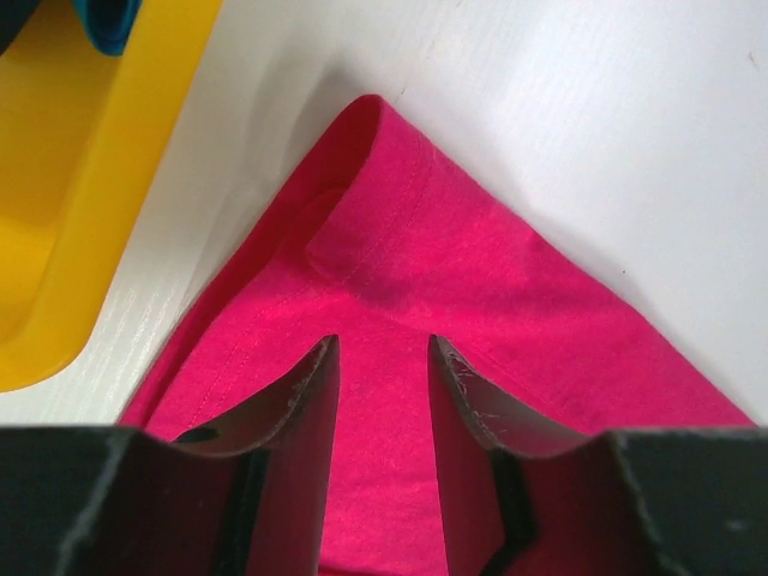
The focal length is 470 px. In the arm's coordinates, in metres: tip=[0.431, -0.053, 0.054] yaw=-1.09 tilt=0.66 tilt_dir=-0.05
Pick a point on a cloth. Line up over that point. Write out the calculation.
Cloth: at (382, 249)
Going straight down, the gripper lands at: (348, 303)
Error right in the image ≈ 0.005 m
Error up in the image ≈ 0.028 m
Image right, in the arm's axes = (cos(yaw), sin(yaw)) = (cos(-1.09), sin(-1.09)) = (0.462, -0.887)
Image up, in the arm's axes = (-sin(yaw), cos(yaw)) = (0.887, 0.462)
Move = error right * image right + error up * image up = 0.005 * (0.462, -0.887) + 0.028 * (0.887, 0.462) = (0.027, 0.009) m
New position = tip + move = (0.431, -0.053) + (0.027, 0.009) = (0.458, -0.044) m
Length of the move = sqrt(0.027^2 + 0.009^2) = 0.028 m
Lined up already (within 0.02 m)? 0.028 >= 0.02, so no
